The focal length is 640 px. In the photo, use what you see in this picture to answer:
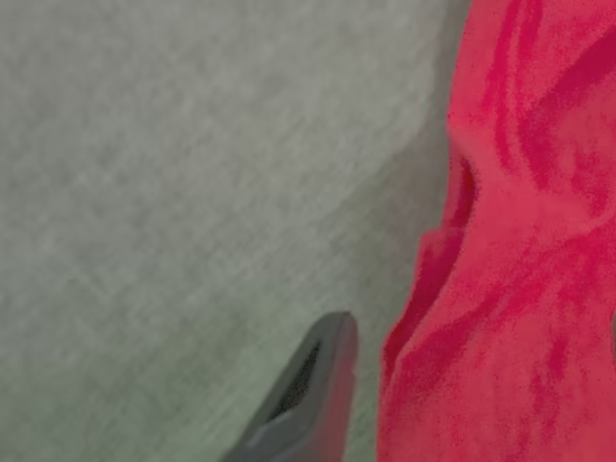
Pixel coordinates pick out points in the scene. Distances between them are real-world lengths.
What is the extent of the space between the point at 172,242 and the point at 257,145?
3.0 cm

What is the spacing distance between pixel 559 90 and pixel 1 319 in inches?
5.32

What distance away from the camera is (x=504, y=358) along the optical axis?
141mm

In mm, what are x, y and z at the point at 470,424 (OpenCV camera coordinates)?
(35, 44, 139)

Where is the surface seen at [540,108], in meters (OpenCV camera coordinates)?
(0.053, -0.029, 0.142)

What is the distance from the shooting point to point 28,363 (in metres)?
0.16

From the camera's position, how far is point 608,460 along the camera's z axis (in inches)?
5.39

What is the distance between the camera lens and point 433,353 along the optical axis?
0.463 ft

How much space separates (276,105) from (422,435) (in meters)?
0.09

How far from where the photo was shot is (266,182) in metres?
0.17

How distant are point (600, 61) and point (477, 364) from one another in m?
0.08

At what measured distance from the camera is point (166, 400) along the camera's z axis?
15.5 centimetres

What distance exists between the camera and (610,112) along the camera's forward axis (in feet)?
0.47

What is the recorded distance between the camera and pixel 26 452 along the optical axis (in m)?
0.15

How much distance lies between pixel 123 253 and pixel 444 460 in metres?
0.09

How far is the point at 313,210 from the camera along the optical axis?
0.537 feet

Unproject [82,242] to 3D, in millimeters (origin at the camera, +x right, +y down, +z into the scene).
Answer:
(-50, 2, 164)
